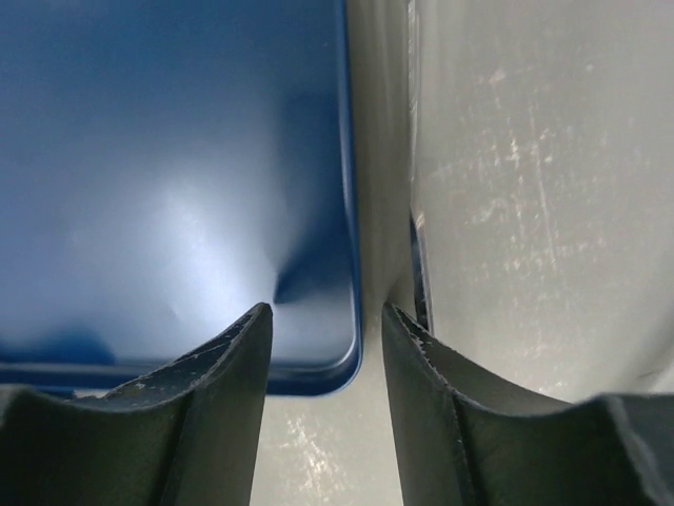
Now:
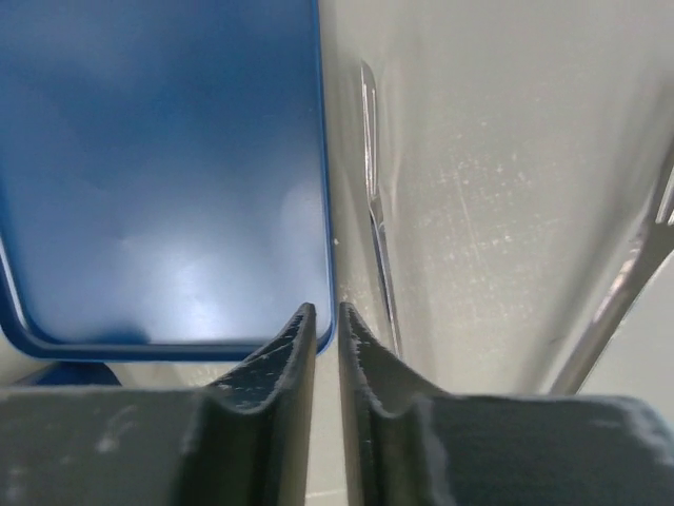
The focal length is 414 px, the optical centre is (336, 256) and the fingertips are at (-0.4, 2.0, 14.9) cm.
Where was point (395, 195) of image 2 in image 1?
[441, 177]
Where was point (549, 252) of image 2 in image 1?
[659, 263]
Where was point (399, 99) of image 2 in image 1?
[459, 25]
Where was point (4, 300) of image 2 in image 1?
out of view
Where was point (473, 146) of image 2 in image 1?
[566, 103]
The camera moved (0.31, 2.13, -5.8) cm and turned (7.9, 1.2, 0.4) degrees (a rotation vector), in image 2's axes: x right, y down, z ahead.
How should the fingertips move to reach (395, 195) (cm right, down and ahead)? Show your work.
Same point in image 1: (441, 177)
Lens distortion: small
Corrected for the turn = (441, 177) rotated by (-7.9, -1.2, -0.4) degrees = (430, 235)
Disparity in y = 235 - 195 = 40 px
Pixels from centre = 235 - 256 = -21 px
Depth = (focal length * move down - pixels from centre * move ahead) / disparity = (414 * 2.13 - (-21) * (-5.8)) / 40 = (881.82 - 121.8) / 40 = 760.02 / 40 = 19.0 cm
Right of the camera = (x - centre x) * depth / focal length = (395 - 336) * 19.0 / 414 = 2.7 cm
Down from the camera = (y - centre y) * depth / focal length = (195 - 256) * 19.0 / 414 = -2.8 cm
Offset = (right, down, depth) - fingertips = (2.7, -2.8, 19.0) - (-0.4, 2.0, 14.9) = (3.1, -4.8, 4.1) cm
If I closed now, would that point be between the fingertips? no
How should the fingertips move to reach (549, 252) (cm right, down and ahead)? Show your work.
Same point in image 1: (659, 263)
Lens distortion: small
Corrected for the turn = (659, 263) rotated by (-7.9, -1.2, -0.4) degrees = (649, 318)
Disparity in x = 649 - 549 = 100 px
Pixels from centre = 649 - 336 = 313 px
Depth = (focal length * move right - pixels from centre * move ahead) / disparity = (414 * 0.31 - 313 * (-5.8)) / 100 = (128.34 - (-1815.4)) / 100 = 1943.74 / 100 = 19.4 cm
Right of the camera = (x - centre x) * depth / focal length = (549 - 336) * 19.4 / 414 = 10.0 cm
Down from the camera = (y - centre y) * depth / focal length = (252 - 256) * 19.4 / 414 = -0.2 cm
Offset = (right, down, depth) - fingertips = (10.0, -0.2, 19.4) - (-0.4, 2.0, 14.9) = (10.4, -2.2, 4.5) cm
If I closed now, would that point be between the fingertips? no
